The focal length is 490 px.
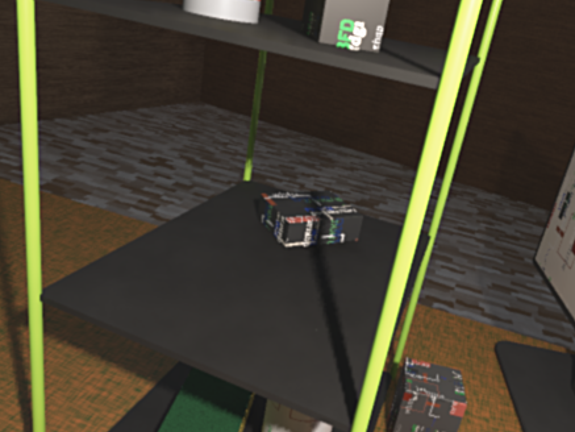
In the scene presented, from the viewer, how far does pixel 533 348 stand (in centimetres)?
71.8

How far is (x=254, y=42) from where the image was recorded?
23.5 cm

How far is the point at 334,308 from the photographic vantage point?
0.39 metres

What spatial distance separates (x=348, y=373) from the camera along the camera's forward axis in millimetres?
329

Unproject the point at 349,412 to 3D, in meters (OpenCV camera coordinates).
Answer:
(0.038, 0.118, 0.298)

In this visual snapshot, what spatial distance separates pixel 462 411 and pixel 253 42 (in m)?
0.42

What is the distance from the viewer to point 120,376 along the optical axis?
0.59 meters

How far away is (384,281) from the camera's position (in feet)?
1.46

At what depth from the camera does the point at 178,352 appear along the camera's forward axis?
1.075ft

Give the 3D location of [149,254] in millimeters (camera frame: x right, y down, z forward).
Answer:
(-117, 32, 431)

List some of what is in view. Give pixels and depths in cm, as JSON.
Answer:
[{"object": "sponge", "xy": [203, 428], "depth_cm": 48.9}, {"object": "box", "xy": [308, 217], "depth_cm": 47.6}]

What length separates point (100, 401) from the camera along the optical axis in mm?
552
